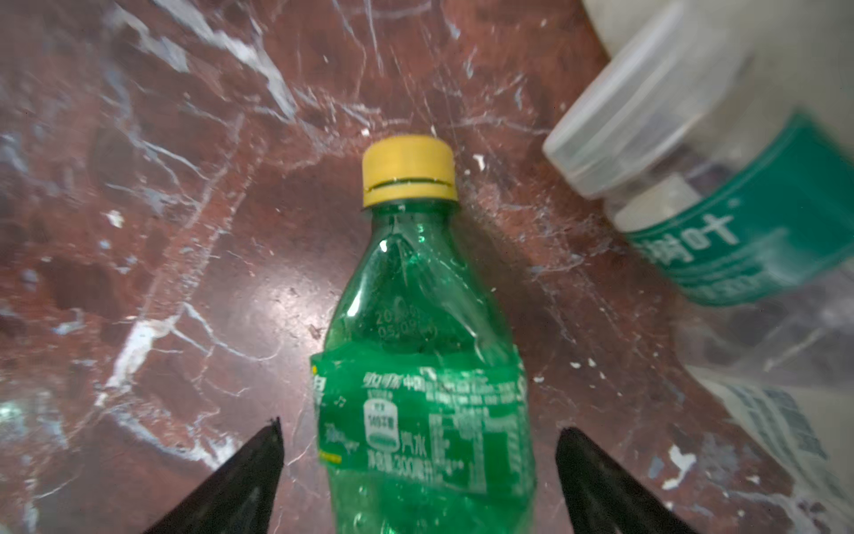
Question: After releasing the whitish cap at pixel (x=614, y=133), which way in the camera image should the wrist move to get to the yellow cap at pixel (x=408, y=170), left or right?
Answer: left

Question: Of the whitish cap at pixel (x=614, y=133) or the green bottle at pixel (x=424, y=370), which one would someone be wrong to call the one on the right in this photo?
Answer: the green bottle

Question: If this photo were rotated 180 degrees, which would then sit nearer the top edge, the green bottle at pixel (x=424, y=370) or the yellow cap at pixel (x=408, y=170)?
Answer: the green bottle

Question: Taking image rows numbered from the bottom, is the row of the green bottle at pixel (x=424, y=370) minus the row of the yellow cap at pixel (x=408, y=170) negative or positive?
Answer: negative

